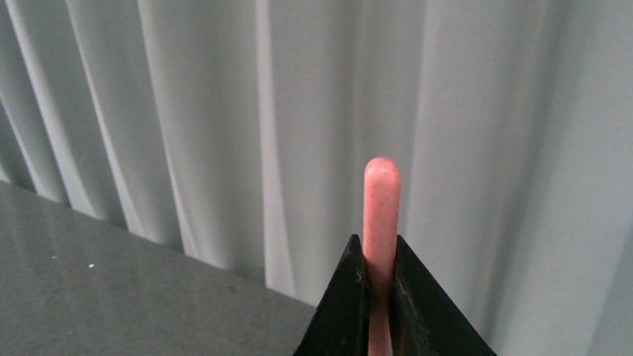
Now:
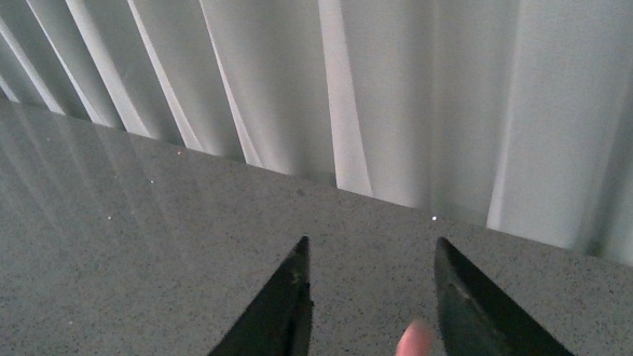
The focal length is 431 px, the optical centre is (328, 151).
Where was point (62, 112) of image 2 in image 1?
[7, 180]
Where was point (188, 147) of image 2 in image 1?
[131, 231]
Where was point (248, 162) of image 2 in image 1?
[187, 253]
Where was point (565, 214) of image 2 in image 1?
hidden
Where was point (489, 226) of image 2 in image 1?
hidden
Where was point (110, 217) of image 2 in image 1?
[43, 301]
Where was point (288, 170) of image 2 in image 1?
[223, 265]
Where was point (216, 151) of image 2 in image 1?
[157, 239]
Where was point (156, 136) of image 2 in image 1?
[101, 217]
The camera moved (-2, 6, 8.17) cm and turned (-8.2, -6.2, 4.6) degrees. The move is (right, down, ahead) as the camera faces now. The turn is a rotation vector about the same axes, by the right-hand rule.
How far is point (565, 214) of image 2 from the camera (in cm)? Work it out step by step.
In image 1: hidden, so can't triangulate
Depth by eye: about 41.9 cm
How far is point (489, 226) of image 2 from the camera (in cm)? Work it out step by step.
In image 1: hidden, so can't triangulate
Depth by eye: about 47.5 cm
